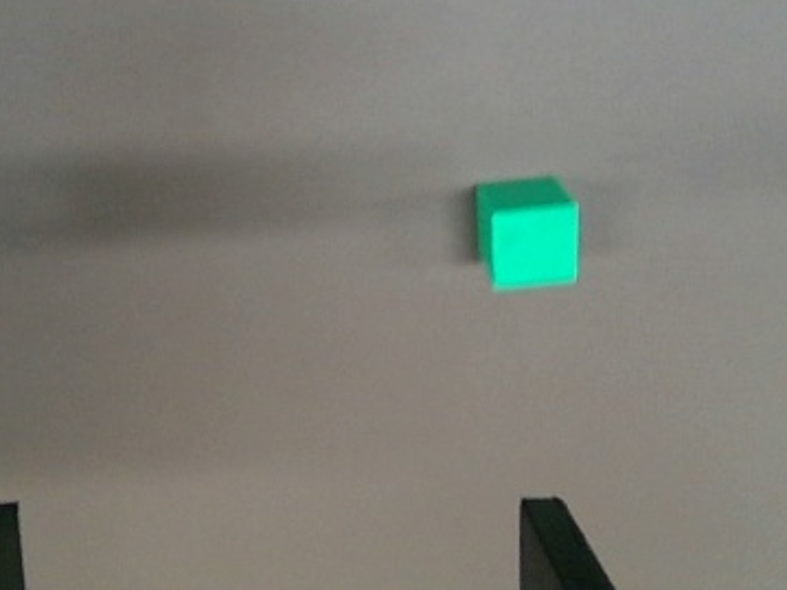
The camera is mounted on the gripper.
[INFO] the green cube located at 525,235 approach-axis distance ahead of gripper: 7.3 inches
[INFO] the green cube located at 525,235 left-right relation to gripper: Right
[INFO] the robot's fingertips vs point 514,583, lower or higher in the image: Higher
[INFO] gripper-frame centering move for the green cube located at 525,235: Right 3.7 inches and up 1.0 inches
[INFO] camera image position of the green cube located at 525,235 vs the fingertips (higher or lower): Higher
